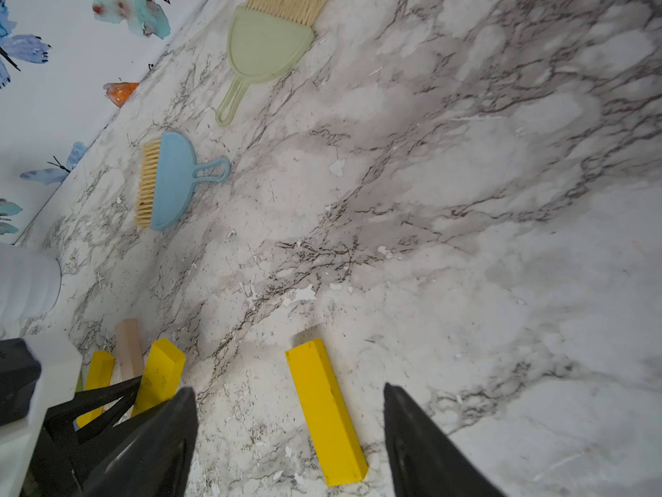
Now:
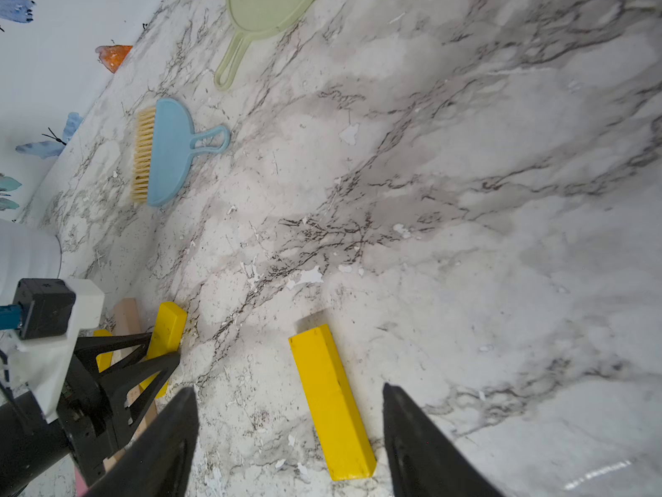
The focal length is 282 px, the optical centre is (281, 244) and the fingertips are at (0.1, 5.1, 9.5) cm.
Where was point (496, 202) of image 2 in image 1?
[463, 227]
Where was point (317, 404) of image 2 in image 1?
[312, 414]
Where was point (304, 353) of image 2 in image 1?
[299, 366]
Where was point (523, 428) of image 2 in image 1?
[495, 427]
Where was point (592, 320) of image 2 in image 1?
[546, 327]
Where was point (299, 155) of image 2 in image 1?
[293, 185]
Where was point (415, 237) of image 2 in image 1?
[396, 258]
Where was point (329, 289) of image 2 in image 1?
[322, 305]
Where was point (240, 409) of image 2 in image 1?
[239, 424]
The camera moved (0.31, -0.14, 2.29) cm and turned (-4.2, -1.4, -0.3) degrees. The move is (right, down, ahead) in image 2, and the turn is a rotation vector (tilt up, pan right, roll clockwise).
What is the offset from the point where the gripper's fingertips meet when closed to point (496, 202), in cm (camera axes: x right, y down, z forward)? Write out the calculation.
In image 1: (463, 227)
Lens distortion: small
Corrected for the turn = (463, 227) rotated by (4.2, 1.4, 0.3) degrees = (474, 207)
Parallax in x = 474 - 496 = -22 px
Pixels from centre = 474 - 281 = 193 px
Depth = (focal length * move right - pixels from centre * move ahead) / parallax = (282 * 0.31 - 193 * 2.29) / (-22) = (87.42 - 441.97) / (-22) = -354.55 / (-22) = 16.1 cm
Right of the camera: about 12.2 cm
Down from the camera: about -2.2 cm
Offset = (right, down, depth) - fingertips = (12.2, -2.2, 16.1) - (0.1, 5.1, 9.5) = (12.1, -7.3, 6.6) cm
Between the fingers? no
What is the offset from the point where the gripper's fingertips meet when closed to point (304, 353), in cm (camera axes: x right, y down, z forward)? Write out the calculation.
In image 1: (299, 366)
Lens distortion: small, but non-square pixels can throw off triangulation
Estimated depth: about 20.8 cm
Right of the camera: about 1.6 cm
Down from the camera: about 7.5 cm
Offset = (right, down, depth) - fingertips = (1.6, 7.5, 20.8) - (0.1, 5.1, 9.5) = (1.5, 2.4, 11.3) cm
Between the fingers? no
